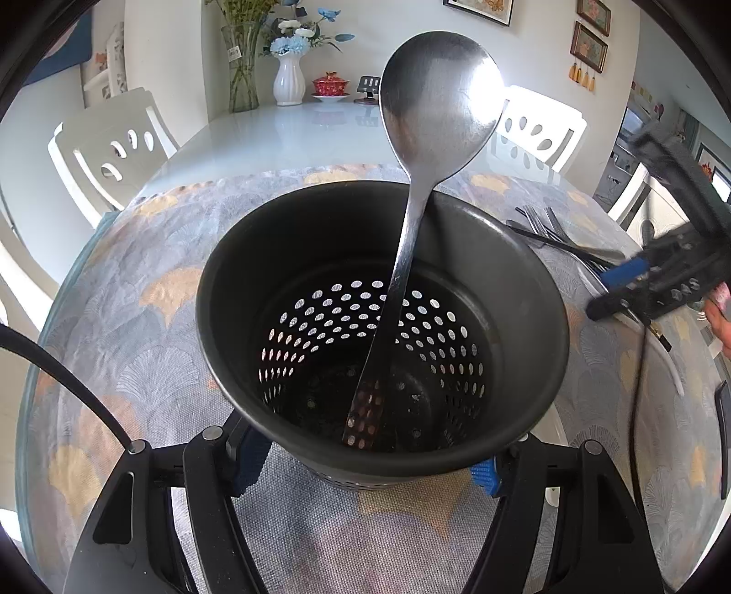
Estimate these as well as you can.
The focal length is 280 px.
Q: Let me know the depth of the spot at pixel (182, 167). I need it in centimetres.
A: The camera is 32.0 cm from the spot at pixel (182, 167).
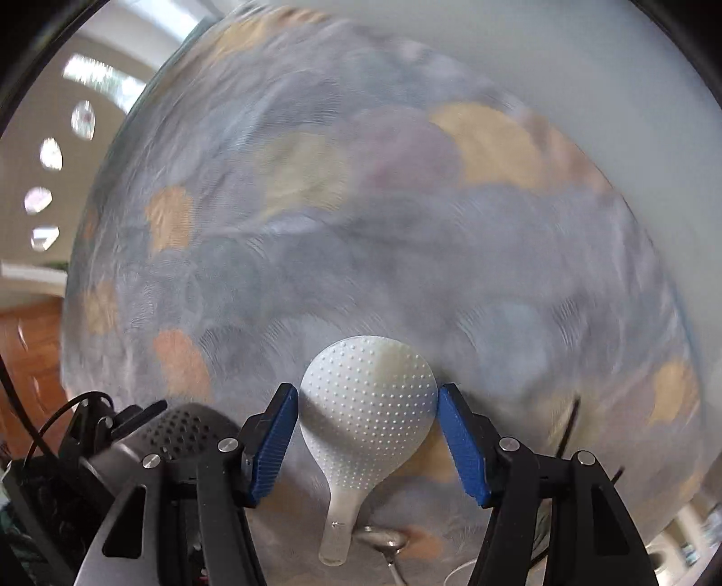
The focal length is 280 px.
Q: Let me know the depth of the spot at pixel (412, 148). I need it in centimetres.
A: The camera is 9.3 cm from the spot at pixel (412, 148).
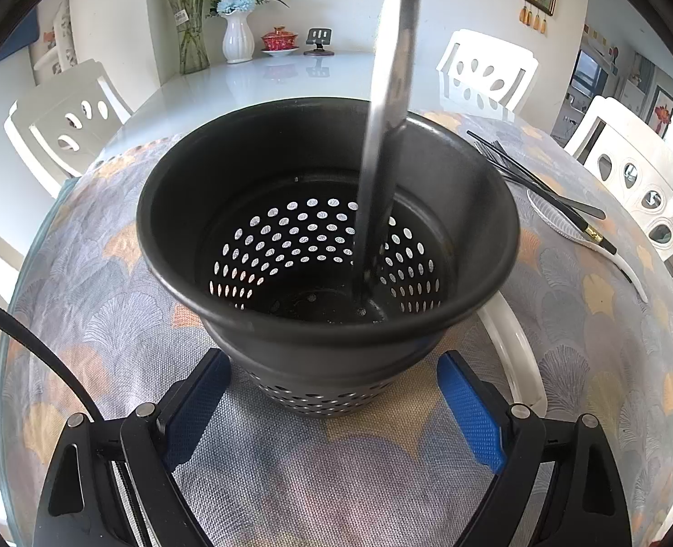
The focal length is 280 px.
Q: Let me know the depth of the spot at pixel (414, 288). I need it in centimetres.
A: The camera is 9.3 cm from the spot at pixel (414, 288).
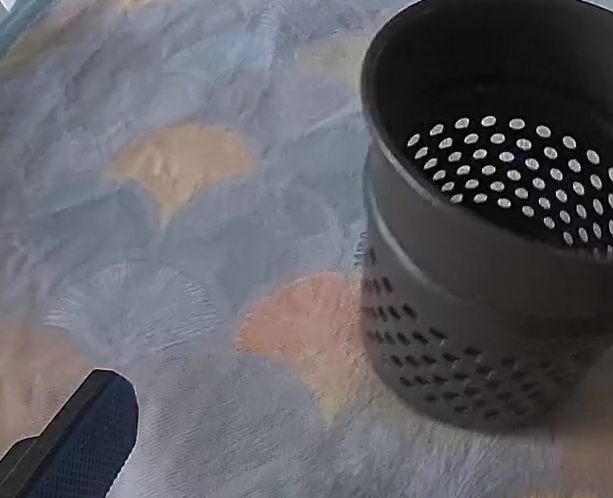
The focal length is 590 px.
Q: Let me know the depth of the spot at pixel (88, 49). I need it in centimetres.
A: The camera is 26.8 cm from the spot at pixel (88, 49).
